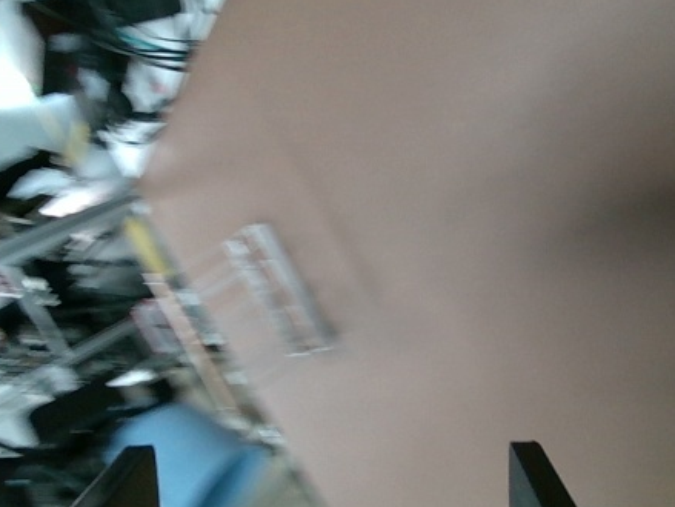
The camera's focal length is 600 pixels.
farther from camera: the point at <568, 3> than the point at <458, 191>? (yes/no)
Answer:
No.
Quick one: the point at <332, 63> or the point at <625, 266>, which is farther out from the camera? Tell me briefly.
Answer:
the point at <332, 63>
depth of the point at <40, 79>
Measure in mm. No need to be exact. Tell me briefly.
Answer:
The point at <40, 79> sits about 1149 mm away.
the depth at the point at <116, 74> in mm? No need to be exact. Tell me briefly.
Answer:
1026 mm, roughly.
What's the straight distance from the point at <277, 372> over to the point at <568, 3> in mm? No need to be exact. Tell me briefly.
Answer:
Just about 891 mm.
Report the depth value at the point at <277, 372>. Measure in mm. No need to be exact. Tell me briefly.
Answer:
Roughly 1161 mm from the viewpoint.
